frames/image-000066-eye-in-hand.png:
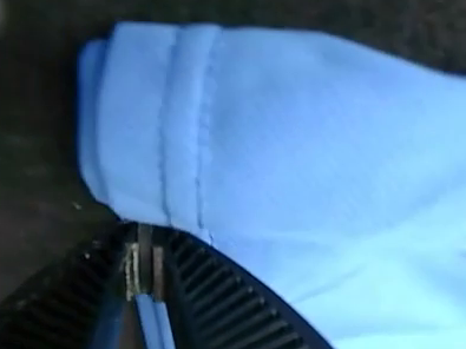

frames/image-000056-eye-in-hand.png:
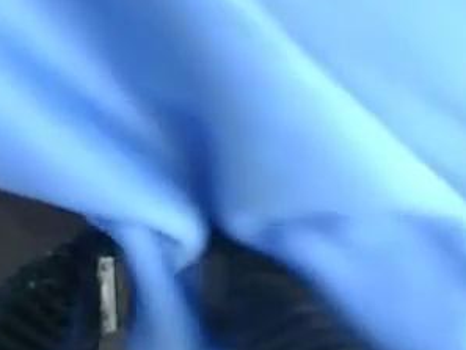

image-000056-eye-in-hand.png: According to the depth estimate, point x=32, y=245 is 5.5 inches from the camera.
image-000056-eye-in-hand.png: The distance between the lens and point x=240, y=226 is 4.8 inches.
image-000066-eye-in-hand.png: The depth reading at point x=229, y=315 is 3.8 inches.
